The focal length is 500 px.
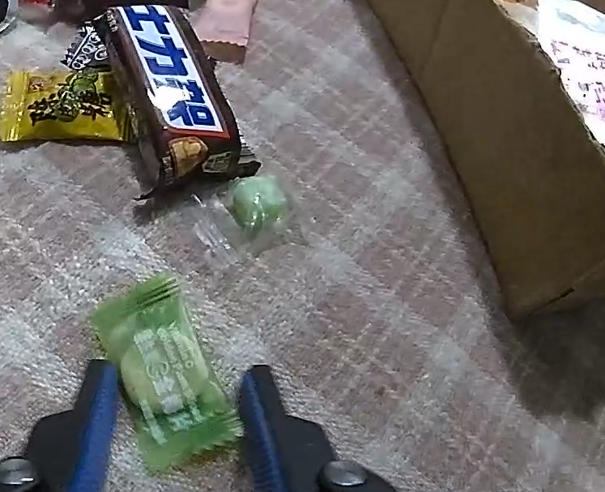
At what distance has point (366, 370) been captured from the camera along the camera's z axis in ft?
0.448

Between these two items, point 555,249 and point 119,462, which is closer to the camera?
point 119,462

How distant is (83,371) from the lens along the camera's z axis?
0.378ft

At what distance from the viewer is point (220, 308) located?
0.133 metres

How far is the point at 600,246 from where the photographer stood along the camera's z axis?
0.117 metres

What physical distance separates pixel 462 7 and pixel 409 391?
0.121 meters

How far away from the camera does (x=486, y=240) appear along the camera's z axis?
0.168 m

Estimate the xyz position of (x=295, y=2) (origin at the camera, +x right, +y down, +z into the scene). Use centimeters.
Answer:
(0.2, -10.8, 20.6)

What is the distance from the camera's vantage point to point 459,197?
176mm

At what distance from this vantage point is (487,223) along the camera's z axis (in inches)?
6.51

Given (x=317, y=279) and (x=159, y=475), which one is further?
(x=317, y=279)

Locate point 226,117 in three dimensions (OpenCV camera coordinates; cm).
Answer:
(-2.1, -3.6, 13.8)

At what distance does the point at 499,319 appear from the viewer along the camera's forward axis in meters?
0.158

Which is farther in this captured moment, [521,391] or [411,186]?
[411,186]

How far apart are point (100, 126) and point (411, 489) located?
5.58 inches

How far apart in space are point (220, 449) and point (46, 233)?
77mm

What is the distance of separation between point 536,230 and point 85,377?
0.132 meters

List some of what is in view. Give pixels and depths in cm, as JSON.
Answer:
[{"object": "cardboard box", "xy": [437, 6], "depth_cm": 16.2}, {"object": "green wrapped sweet", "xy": [169, 374], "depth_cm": 11.7}, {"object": "loose pale green candy", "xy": [257, 209], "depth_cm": 14.2}]
